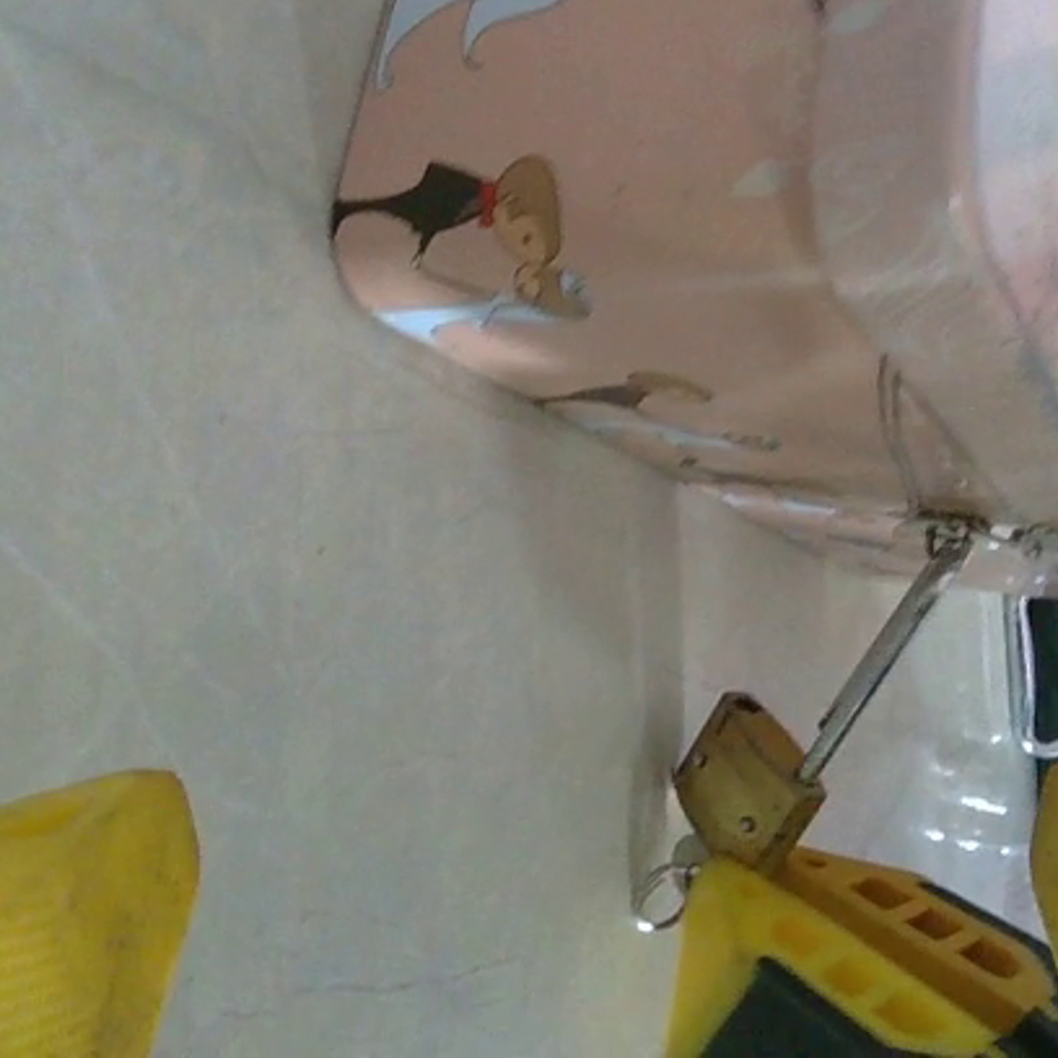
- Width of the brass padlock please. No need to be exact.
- Around 1 in, I'd say.
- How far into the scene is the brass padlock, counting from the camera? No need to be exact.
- Around 8 in.
